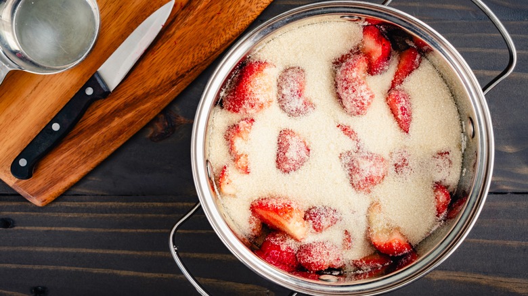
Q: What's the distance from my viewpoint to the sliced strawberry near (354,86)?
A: 44.9 centimetres
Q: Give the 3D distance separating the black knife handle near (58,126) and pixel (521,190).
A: 38.9 centimetres
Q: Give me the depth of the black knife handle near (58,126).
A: 49.9 centimetres
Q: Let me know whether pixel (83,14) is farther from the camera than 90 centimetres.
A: no
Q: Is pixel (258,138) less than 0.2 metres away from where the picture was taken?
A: no
